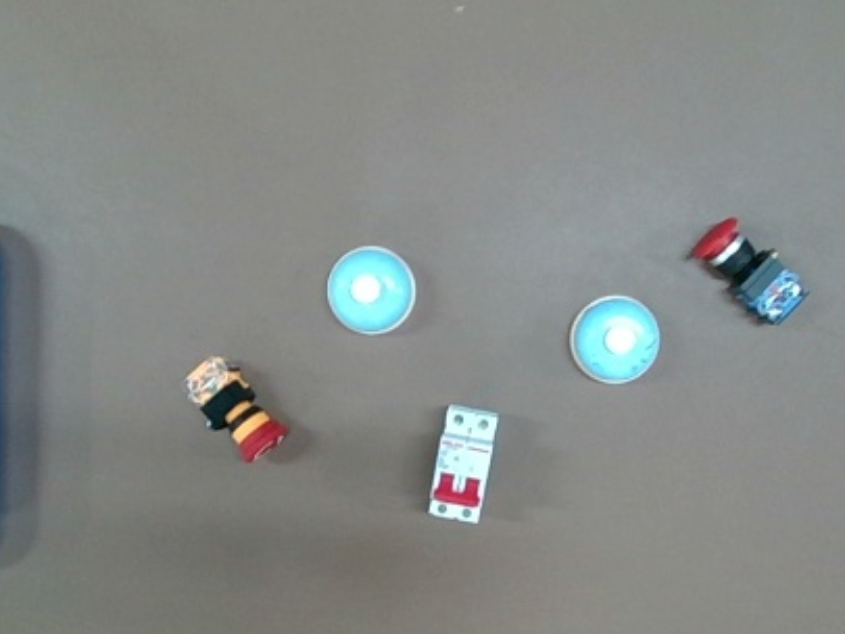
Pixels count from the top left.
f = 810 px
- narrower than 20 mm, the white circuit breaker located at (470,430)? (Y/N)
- N
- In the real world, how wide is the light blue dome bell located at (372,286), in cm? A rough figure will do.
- It measures about 6 cm.
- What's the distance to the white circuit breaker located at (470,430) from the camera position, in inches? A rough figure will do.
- About 22 in from the camera.
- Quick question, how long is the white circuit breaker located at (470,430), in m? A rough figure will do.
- Probably 0.08 m.
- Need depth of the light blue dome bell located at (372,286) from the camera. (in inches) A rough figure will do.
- Roughly 22 in.
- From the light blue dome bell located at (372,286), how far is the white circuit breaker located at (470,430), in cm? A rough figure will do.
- 12 cm
